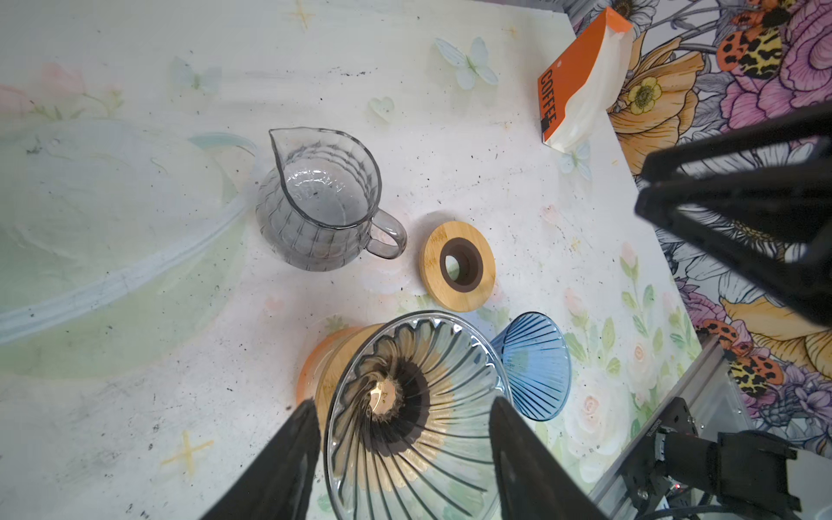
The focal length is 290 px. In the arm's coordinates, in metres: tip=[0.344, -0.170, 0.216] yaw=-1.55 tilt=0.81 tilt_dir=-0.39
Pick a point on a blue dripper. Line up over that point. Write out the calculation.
Blue dripper: pixel (536, 365)
Spot straight below the gripper: (354, 387)
Offset right in the image ≈ 0.231 m
Offset up in the image ≈ -0.007 m (measured parallel to the ground, though from here the point appears above the landing spot)
Image right, in the arm's axes = (cos(yaw), sin(yaw)) = (cos(-1.55), sin(-1.55)) = (0.021, -1.000)
Image up, in the arm's axes = (-sin(yaw), cos(yaw)) = (1.000, 0.021)
Move = offset right × image right + offset up × image up = 0.231 × (0.021, -1.000) + (-0.007) × (1.000, 0.021) = (-0.002, -0.231) m
Target = tip + move = (0.344, -0.170) + (-0.002, -0.231) = (0.342, -0.401) m
Length of the move = √((-0.002)² + (-0.231)²) = 0.231 m
Lined up to begin with (within 0.02 m)? 0.231 ≥ 0.02, so no
